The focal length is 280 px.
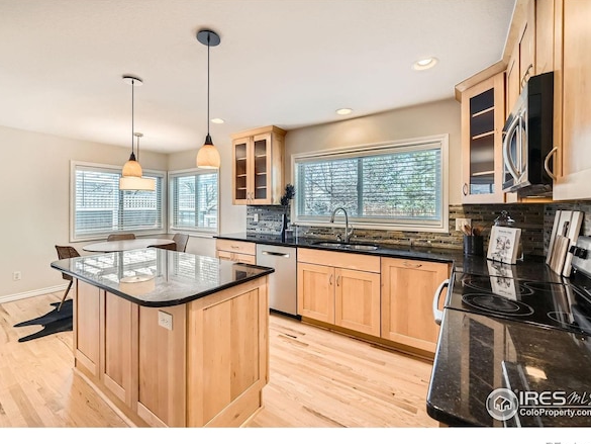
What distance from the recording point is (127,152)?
15.9 ft

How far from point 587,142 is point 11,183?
17.7 feet

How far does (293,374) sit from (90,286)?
162cm

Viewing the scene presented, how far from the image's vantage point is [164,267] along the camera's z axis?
1923mm

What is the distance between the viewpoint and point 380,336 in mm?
2604

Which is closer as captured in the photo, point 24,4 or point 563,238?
point 24,4

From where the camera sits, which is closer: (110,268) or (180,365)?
(180,365)

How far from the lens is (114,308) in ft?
5.53

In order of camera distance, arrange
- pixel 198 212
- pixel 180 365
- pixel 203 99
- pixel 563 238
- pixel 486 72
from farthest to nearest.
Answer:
pixel 198 212 → pixel 203 99 → pixel 486 72 → pixel 563 238 → pixel 180 365

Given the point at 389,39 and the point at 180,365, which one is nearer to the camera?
the point at 180,365

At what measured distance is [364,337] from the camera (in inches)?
108

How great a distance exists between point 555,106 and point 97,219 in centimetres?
546

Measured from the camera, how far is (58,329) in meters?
2.87

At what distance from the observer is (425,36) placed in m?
1.77

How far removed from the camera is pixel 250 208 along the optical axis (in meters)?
4.25

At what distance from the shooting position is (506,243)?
6.84 ft

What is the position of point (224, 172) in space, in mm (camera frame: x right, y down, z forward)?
(-1177, -818, 4587)

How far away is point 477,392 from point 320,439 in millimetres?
398

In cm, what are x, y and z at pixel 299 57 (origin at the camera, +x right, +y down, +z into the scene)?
(3, -116, 198)

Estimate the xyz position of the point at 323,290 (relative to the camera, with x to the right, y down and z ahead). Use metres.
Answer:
(0.29, 0.72, 2.93)

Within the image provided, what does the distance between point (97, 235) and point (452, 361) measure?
5250 millimetres

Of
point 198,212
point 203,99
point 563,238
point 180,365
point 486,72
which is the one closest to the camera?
point 180,365

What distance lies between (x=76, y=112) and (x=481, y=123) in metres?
4.02
